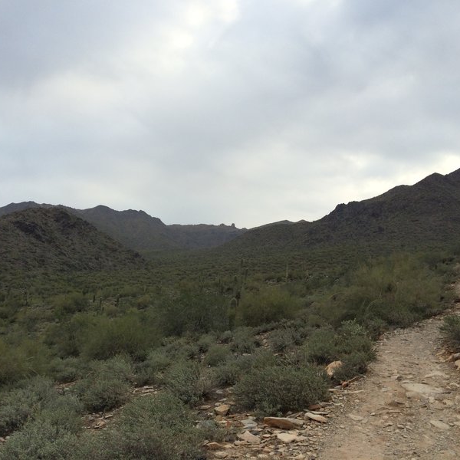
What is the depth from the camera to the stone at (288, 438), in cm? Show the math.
Opposite edges: (276, 435), (296, 439)
Actual size across the line of sight ~ 27.7 cm
Size in pixels = sqrt((296 - 276)**2 + (439 - 435)**2) = 20 px
Focal length ~ 400 px
Distance = focal length * actual size / size in pixels = 400 * 27.7 / 20 = 554.0 cm
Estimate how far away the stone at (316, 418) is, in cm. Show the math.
Opposite edges: (304, 414), (327, 421)
Actual size across the line of sight ~ 34.6 cm
Size in pixels = sqrt((327 - 304)**2 + (421 - 414)**2) = 24 px
Distance = focal length * actual size / size in pixels = 400 * 34.6 / 24 = 576.7 cm
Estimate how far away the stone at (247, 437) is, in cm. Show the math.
Opposite edges: (240, 433), (259, 442)
Actual size across the line of sight ~ 29.2 cm
Size in pixels = sqrt((259 - 240)**2 + (442 - 433)**2) = 21 px
Distance = focal length * actual size / size in pixels = 400 * 29.2 / 21 = 556.2 cm
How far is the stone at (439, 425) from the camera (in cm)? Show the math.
Opposite edges: (430, 420), (448, 429)
Actual size across the line of sight ~ 27.5 cm
Size in pixels = sqrt((448 - 430)**2 + (429 - 420)**2) = 20 px
Distance = focal length * actual size / size in pixels = 400 * 27.5 / 20 = 550.0 cm
